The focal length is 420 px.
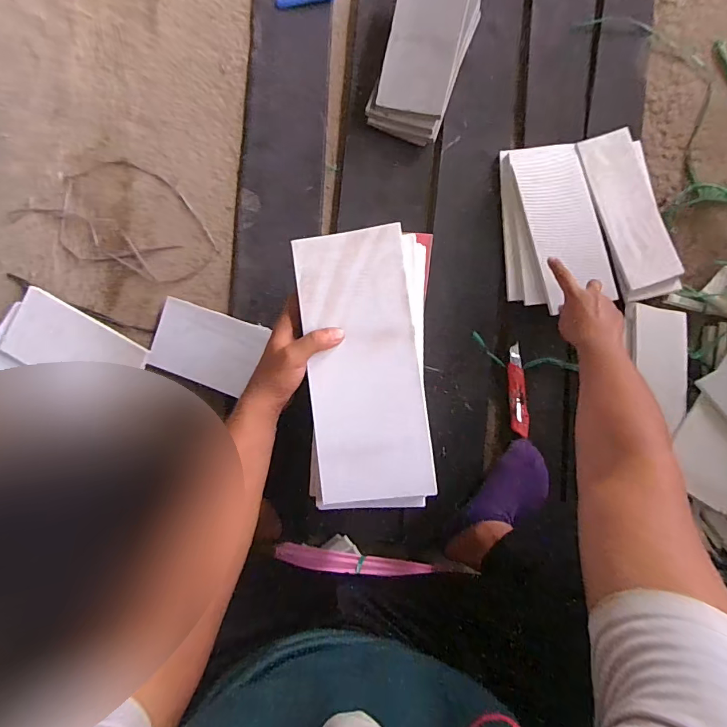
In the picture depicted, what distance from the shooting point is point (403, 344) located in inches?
17.69

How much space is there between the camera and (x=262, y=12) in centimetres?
83.3

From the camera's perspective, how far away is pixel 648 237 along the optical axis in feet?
2.426

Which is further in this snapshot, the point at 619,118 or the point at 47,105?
the point at 47,105

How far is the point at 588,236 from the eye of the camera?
734 mm

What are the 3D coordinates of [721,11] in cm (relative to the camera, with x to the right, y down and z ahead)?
(67.2, -66.1, 79.7)

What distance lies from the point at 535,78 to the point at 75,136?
0.909 m

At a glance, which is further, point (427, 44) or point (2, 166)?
point (2, 166)

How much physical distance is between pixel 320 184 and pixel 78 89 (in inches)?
21.13

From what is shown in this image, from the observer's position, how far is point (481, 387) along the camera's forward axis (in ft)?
2.544

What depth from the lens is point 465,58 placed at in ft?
2.680

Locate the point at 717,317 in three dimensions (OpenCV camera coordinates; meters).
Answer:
(0.604, -0.079, 0.725)

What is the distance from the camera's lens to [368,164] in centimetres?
81.4

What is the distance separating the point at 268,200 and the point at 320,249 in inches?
16.82

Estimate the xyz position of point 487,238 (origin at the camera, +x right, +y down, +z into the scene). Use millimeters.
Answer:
(233, -236, 800)

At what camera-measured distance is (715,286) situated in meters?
0.750

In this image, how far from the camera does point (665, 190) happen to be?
0.785 metres

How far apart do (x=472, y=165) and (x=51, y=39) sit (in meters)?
0.889

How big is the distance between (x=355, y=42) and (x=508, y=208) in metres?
0.461

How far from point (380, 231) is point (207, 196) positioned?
0.537 metres
